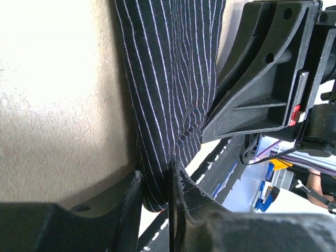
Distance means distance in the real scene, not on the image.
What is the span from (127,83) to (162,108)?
2.3cm

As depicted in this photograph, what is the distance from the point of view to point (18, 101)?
78mm

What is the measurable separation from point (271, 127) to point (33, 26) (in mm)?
185

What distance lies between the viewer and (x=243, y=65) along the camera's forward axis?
189mm

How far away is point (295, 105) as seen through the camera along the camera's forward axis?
0.623ft

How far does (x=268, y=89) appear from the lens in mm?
193

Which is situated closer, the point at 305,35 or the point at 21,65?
the point at 21,65

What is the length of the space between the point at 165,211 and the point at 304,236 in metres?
0.188

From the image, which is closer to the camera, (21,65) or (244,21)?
(21,65)

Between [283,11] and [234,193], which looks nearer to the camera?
[283,11]

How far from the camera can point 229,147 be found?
1.055ft

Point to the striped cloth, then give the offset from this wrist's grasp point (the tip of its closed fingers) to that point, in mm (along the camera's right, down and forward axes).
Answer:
(172,78), offset (7, -52, -22)

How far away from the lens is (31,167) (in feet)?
0.292

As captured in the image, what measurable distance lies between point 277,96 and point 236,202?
12.76 inches

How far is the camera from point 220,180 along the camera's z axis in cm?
32.4

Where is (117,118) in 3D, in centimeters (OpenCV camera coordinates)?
(-2.7, -0.4, 12.2)

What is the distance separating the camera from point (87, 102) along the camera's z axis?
0.336ft

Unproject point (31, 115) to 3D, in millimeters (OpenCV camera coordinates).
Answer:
(-50, -4, 84)
